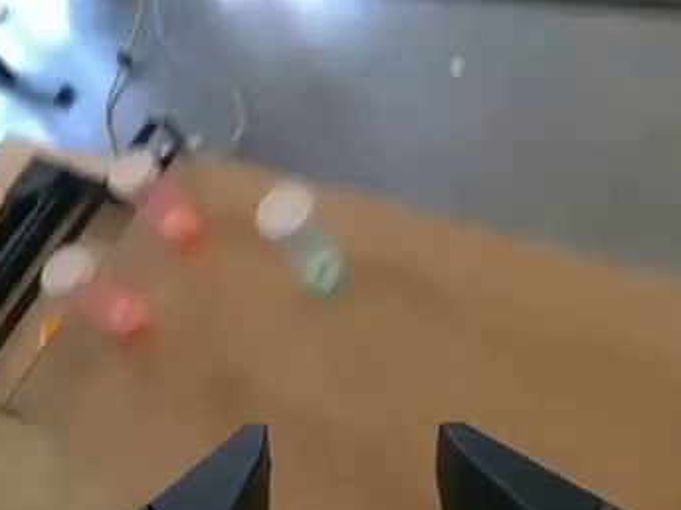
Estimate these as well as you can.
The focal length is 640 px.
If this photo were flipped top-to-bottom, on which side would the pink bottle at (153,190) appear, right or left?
left
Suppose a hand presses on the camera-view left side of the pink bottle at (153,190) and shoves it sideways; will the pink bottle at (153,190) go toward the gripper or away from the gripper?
toward the gripper
